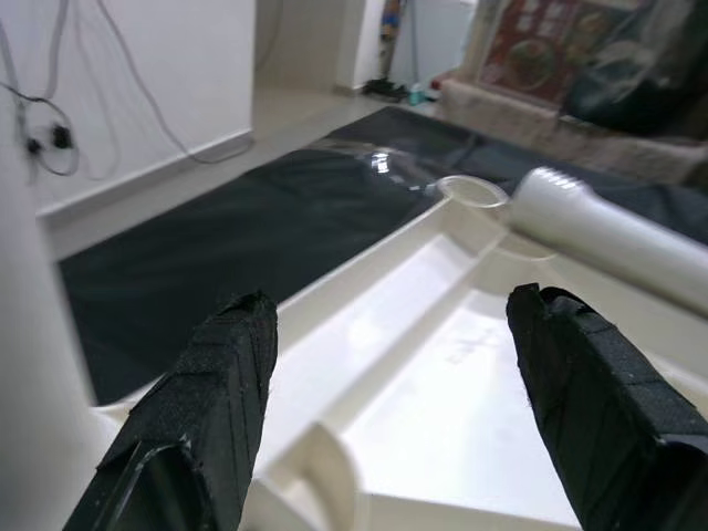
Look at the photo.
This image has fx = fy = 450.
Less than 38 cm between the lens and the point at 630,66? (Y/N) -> N.
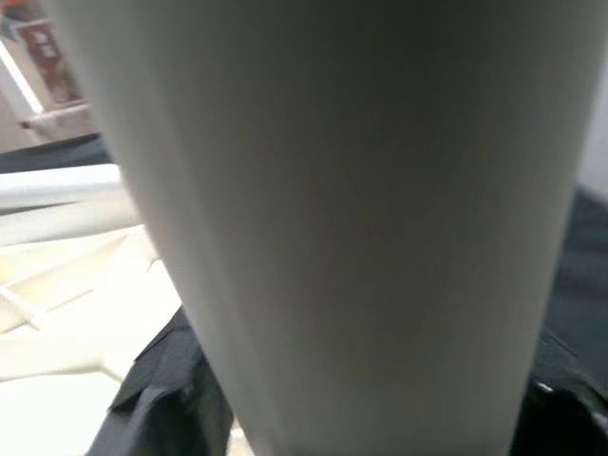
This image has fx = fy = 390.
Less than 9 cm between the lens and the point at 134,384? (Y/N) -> Y.
